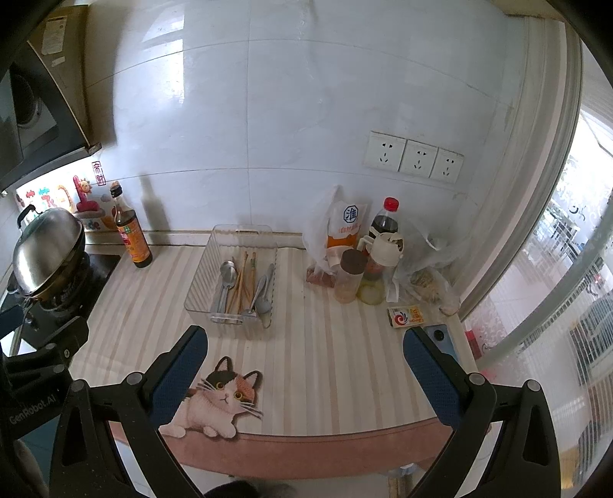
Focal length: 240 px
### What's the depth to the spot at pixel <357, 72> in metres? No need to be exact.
0.35 meters

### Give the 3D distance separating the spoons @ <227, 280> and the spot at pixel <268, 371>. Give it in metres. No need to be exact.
0.25 meters

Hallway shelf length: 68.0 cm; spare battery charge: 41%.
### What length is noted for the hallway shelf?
68.0 cm

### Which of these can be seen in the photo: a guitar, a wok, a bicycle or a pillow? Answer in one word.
Wok

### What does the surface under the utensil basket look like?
It is a pale countertop covered with beige and cream stripes.

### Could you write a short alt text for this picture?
A robot gripper reaches over a striped kitchen counter with a basket of utensils, bottles and a cat picture.

